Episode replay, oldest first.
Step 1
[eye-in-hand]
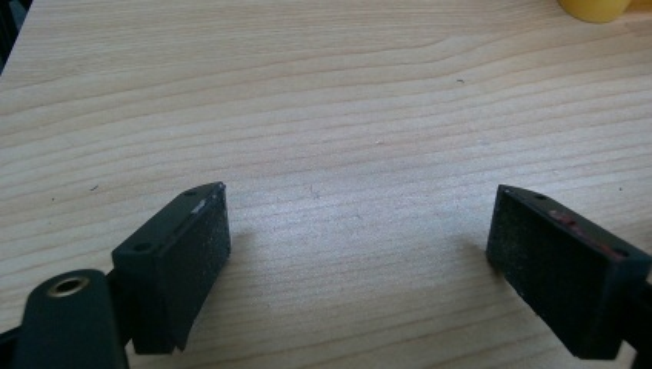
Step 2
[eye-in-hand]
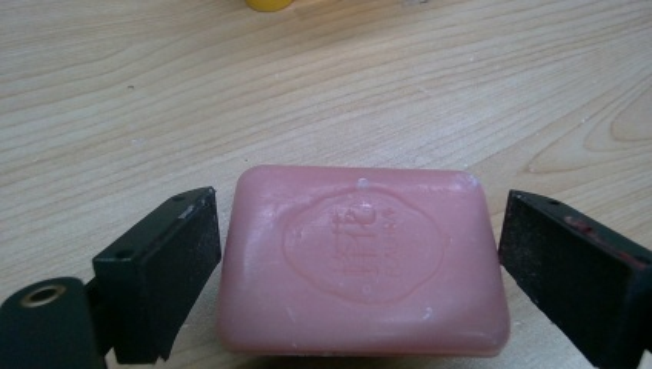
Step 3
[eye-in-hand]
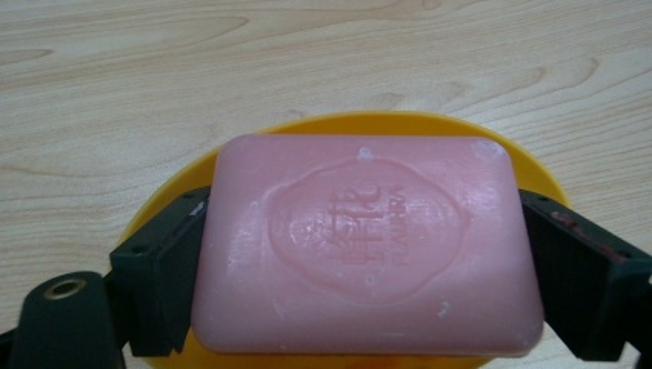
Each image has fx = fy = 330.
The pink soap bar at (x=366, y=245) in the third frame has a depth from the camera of 2.9 in.
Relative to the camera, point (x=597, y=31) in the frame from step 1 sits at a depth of 5.9 in.
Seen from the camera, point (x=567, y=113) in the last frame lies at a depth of 6.9 in.
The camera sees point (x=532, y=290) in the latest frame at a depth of 2.9 in.
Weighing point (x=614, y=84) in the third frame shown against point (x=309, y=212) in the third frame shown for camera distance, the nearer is point (x=309, y=212) in the third frame shown.
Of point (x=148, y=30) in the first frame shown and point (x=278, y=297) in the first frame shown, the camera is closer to point (x=278, y=297) in the first frame shown.
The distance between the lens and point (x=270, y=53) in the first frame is 5.6 in.
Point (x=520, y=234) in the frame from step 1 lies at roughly 3.1 in from the camera.
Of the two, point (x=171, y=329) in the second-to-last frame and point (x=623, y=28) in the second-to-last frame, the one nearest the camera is point (x=171, y=329) in the second-to-last frame.
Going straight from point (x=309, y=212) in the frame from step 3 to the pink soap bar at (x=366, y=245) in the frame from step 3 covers 0.6 in.
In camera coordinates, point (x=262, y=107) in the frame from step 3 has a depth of 6.5 in.
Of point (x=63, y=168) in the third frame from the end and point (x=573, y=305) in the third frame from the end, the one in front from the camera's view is point (x=573, y=305) in the third frame from the end.
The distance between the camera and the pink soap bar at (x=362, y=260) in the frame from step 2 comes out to 2.9 in.
